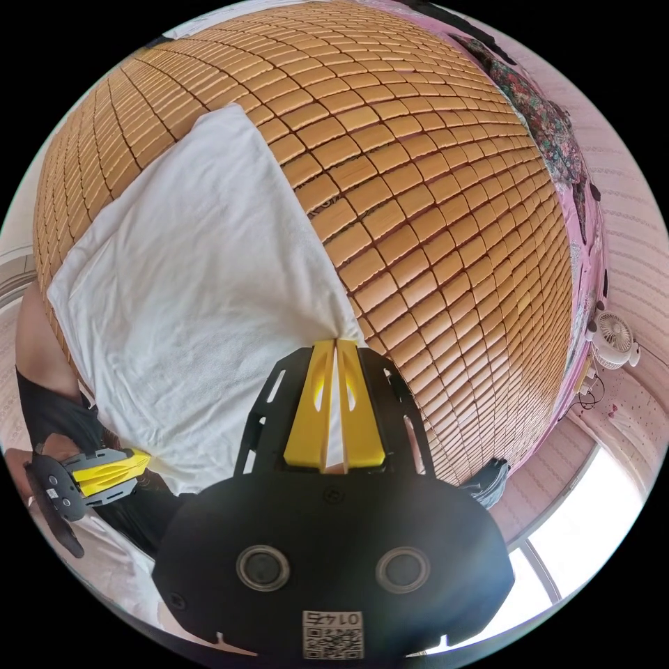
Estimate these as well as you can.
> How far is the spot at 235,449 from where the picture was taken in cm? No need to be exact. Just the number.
17
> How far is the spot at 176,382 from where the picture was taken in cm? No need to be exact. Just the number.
14
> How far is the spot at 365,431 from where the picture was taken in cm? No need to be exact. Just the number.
7
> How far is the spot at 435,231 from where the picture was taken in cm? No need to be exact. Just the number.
14
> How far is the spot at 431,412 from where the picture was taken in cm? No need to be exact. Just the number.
21
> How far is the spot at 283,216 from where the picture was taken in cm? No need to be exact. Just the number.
12
